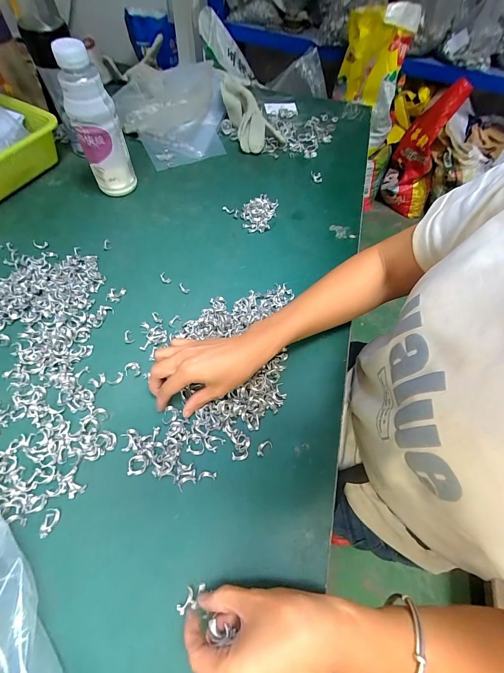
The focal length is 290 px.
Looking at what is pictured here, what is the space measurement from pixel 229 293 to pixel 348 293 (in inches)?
6.79

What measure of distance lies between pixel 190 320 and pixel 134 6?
1.864 metres

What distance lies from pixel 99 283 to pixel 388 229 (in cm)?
165.3

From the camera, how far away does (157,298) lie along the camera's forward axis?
16.95 inches

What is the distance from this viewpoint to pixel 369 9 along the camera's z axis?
3.705 ft

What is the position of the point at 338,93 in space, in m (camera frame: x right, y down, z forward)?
(0.402, -1.122, 1.366)

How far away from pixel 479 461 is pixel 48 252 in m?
0.568

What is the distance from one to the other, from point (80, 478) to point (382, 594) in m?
0.929

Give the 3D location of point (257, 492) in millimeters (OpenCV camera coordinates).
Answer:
(6, 166, 315)

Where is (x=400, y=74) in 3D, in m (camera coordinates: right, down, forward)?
(0.675, -1.186, 1.337)

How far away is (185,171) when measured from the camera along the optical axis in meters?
0.589

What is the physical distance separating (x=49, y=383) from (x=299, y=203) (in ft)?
1.603

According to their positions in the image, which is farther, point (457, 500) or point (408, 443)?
point (408, 443)

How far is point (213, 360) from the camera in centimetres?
30.9

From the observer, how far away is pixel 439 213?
299mm

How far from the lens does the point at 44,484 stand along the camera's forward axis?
0.304 meters

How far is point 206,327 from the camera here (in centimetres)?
39.8

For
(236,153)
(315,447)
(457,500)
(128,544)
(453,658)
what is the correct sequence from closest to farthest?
(457,500) < (453,658) < (128,544) < (315,447) < (236,153)

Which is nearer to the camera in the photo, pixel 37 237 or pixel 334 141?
pixel 37 237

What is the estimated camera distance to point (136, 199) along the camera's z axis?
1.720 ft

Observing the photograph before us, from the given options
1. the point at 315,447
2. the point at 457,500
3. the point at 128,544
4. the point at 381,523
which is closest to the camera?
the point at 457,500

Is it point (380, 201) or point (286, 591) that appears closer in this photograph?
point (286, 591)

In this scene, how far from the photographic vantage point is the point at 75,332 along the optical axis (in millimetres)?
389
